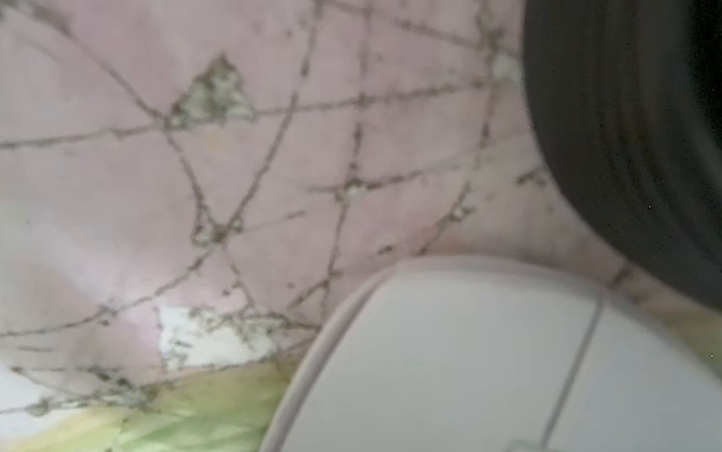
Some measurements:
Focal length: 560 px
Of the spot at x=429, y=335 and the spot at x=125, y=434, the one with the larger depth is the spot at x=125, y=434.
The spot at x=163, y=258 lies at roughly 8.6 centimeters from the camera.
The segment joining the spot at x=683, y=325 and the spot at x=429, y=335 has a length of 3.8 centimeters.
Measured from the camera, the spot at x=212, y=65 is 6.7 centimeters away.
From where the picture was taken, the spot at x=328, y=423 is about 6.6 centimeters away.
